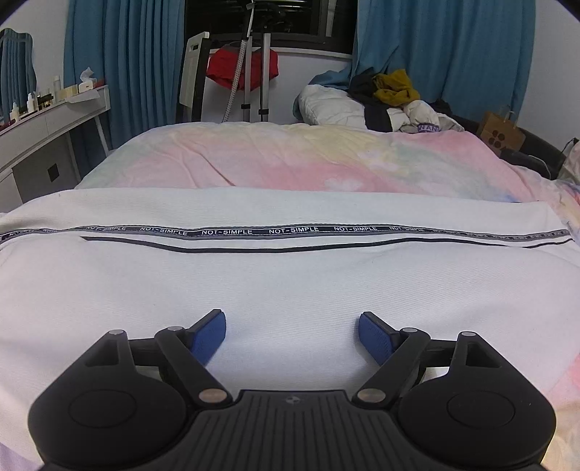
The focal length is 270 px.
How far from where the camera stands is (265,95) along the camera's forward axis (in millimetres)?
1251

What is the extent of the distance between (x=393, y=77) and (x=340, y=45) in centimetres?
54.0

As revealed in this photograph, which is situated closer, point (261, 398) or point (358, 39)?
point (261, 398)

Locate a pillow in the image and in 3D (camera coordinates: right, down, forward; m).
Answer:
[335,108], at (0.200, -0.639, 1.093)

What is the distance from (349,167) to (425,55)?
60.06 inches

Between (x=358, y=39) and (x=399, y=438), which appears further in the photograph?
(x=358, y=39)

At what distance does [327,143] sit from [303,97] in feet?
3.010

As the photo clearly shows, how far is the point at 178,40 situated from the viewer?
1.121 meters

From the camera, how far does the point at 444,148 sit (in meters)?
0.564

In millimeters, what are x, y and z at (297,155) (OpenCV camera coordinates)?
(10, -159, 438)

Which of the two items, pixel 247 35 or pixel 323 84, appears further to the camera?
pixel 323 84

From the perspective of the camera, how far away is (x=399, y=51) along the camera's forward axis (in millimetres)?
1210

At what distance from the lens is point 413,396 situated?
5.7cm

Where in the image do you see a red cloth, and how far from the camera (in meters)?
(256,69), 1.213 meters

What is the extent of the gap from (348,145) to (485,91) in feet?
5.559

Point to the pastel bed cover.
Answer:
(308, 163)

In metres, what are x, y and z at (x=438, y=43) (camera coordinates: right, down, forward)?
(0.915, -1.282, 1.110)

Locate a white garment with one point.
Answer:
(290, 282)

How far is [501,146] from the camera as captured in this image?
1.244 m

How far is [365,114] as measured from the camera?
1080 millimetres

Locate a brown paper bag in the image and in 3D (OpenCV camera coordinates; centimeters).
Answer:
(502, 133), at (134.2, -73.7, 118.9)

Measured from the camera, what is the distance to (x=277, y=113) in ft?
5.067
